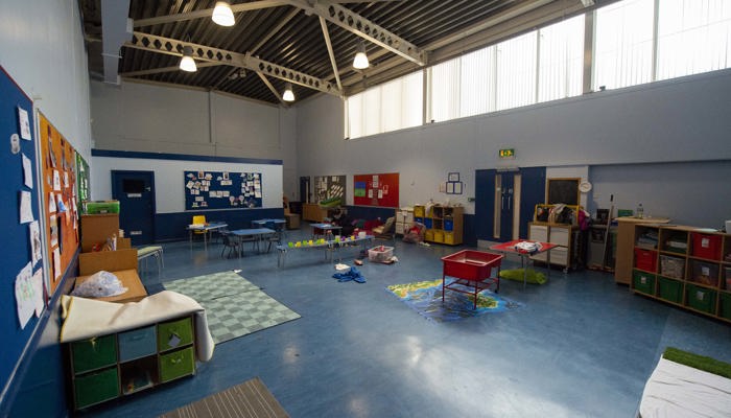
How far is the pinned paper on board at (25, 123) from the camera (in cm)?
163.2
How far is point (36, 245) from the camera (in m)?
1.702
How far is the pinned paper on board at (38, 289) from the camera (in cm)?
173.3
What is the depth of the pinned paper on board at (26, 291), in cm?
146.2
